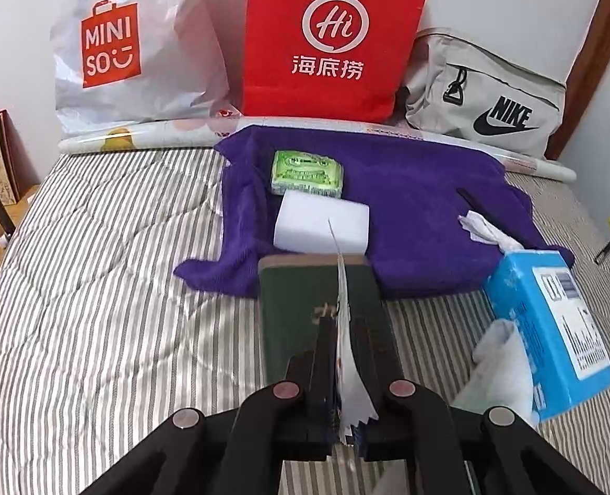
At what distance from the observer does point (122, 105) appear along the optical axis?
321 mm

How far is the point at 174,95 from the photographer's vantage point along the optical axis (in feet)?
1.116

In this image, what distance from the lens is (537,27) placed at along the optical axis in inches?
16.06

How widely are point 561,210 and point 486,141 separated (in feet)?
0.608

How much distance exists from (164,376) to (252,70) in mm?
376

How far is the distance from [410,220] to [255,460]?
0.320m

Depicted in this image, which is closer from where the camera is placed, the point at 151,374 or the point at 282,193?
the point at 151,374

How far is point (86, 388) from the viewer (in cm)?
18.8

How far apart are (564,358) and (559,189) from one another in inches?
17.83

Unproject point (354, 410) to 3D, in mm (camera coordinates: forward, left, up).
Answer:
(73, -12, -41)

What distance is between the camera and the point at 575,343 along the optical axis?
18.9 centimetres

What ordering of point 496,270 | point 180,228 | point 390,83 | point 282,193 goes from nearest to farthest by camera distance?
point 496,270 < point 180,228 < point 282,193 < point 390,83

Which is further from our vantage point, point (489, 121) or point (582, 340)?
point (489, 121)

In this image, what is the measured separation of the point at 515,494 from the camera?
35mm

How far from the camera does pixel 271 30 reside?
33.8 centimetres

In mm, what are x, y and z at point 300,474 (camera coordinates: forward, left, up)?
(176, 7, -152)

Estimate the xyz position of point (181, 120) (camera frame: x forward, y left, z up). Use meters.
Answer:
(0.358, 0.158, 0.157)

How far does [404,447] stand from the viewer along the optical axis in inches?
2.36

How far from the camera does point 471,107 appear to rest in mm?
411

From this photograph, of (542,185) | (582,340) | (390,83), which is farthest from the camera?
(542,185)

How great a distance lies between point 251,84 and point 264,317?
0.344 meters

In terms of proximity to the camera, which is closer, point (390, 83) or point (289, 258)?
point (289, 258)

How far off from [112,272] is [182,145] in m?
0.186
